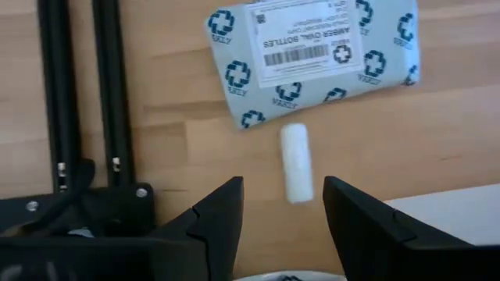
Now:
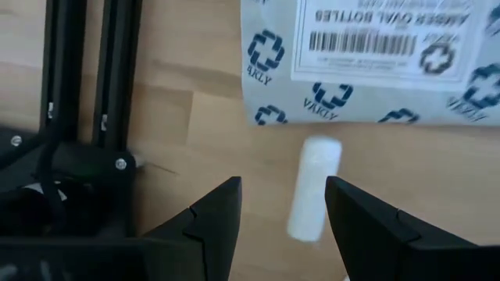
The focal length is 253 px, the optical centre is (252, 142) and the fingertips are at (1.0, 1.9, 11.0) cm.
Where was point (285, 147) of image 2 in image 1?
[267, 139]
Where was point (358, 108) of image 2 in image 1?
[308, 95]
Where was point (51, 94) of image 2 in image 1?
[60, 155]
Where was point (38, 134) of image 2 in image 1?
[54, 193]
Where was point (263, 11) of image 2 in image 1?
[230, 48]
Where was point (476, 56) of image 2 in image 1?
[361, 47]
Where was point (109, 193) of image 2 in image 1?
[136, 222]
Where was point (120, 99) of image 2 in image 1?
[126, 142]
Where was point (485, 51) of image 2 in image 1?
[365, 44]
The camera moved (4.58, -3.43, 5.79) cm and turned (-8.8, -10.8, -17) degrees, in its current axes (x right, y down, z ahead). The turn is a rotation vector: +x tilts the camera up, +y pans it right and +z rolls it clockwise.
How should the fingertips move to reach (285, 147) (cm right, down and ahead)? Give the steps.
Same point in image 1: (267, 139)
Lens distortion: small
With the camera's turn undone = (267, 139) rotated by (8.8, 10.8, 17) degrees = (322, 112)
Shift in x = 322 − 285 = 37 px
Pixels from centre = 322 − 252 = 70 px
Depth = (focal length × move right − pixels from centre × move ahead) / shift = (253 × 4.58 − 70 × 5.79) / 37 = (1158.74 − 405.3) / 37 = 753.44 / 37 = 20.4 cm
Right of the camera = (x − centre x) × depth / focal length = (285 − 252) × 20.4 / 253 = 2.7 cm
Down from the camera = (y − centre y) × depth / focal length = (147 − 142) × 20.4 / 253 = 0.4 cm
Offset = (right, down, depth) − fingertips = (2.7, 0.4, 20.4) − (1.0, 1.9, 11.0) = (1.7, -1.5, 9.4) cm
Between the fingers? no
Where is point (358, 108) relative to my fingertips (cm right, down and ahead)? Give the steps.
Same point in image 1: (308, 95)
Lens distortion: small
With the camera's turn undone = (308, 95) rotated by (8.8, 10.8, 17) degrees = (383, 77)
Shift in y = 77 − 108 = -31 px
Pixels from centre = 77 − 142 = -65 px
Depth = (focal length × move down − pixels from centre × move ahead) / shift = (253 × (-3.43) − (-65) × 5.79) / (-31) = (-867.79 − (-376.35)) / (-31) = -491.44 / (-31) = 15.9 cm
Right of the camera = (x − centre x) × depth / focal length = (358 − 252) × 15.9 / 253 = 6.7 cm
Down from the camera = (y − centre y) × depth / focal length = (108 − 142) × 15.9 / 253 = -2.1 cm
Offset = (right, down, depth) − fingertips = (6.7, -2.1, 15.9) − (1.0, 1.9, 11.0) = (5.7, -4.0, 4.9) cm
Between the fingers? no
